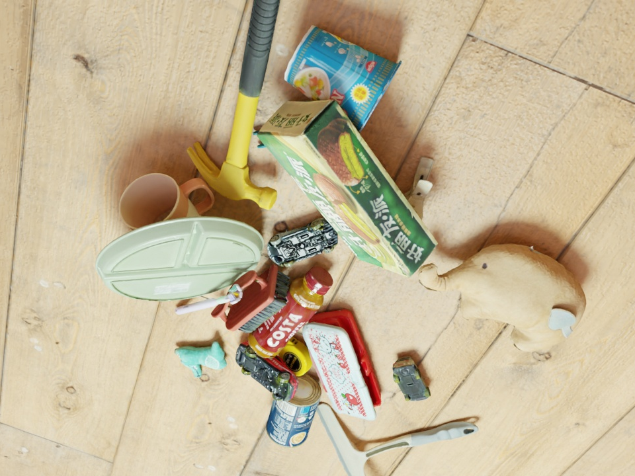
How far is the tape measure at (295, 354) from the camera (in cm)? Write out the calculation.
Endpoints: (286, 344), (309, 369)
Real span ≈ 5.6 cm
Apparent span = √((309 − 286)² + (369 − 344)²) = 34 px
Focal length ≈ 610 px
Distance = focal length × real span / apparent span = 610 × 5.6 / 34 = 100.5 cm
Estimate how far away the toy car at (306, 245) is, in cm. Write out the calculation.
Endpoints: (268, 255), (336, 231)
Real span ≈ 10.2 cm
Apparent span = √((336 − 268)² + (255 − 231)²) = 72 px
Distance = focal length × real span / apparent span = 610 × 10.2 / 72 = 86.4 cm
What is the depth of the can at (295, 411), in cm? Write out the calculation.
Endpoints: (307, 374), (283, 446)
Real span ≈ 12.7 cm
Apparent span = √((307 − 283)² + (446 − 374)²) = 76 px
Distance = focal length × real span / apparent span = 610 × 12.7 / 76 = 101.9 cm
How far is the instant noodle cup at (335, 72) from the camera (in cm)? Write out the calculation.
Endpoints: (297, 45), (382, 96)
Real span ≈ 11.4 cm
Apparent span = √((382 − 297)² + (96 − 45)²) = 99 px
Distance = focal length × real span / apparent span = 610 × 11.4 / 99 = 70.2 cm
